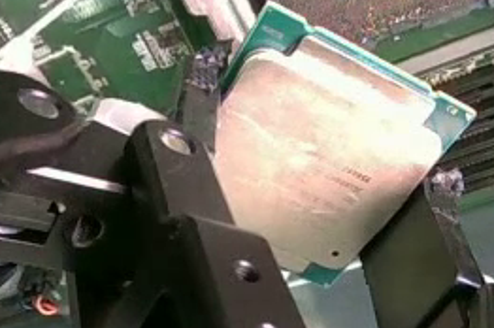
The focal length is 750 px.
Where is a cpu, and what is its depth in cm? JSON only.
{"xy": [345, 117], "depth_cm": 14.1}
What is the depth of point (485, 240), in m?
0.225
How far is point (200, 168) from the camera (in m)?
0.112
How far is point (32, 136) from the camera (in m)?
0.102
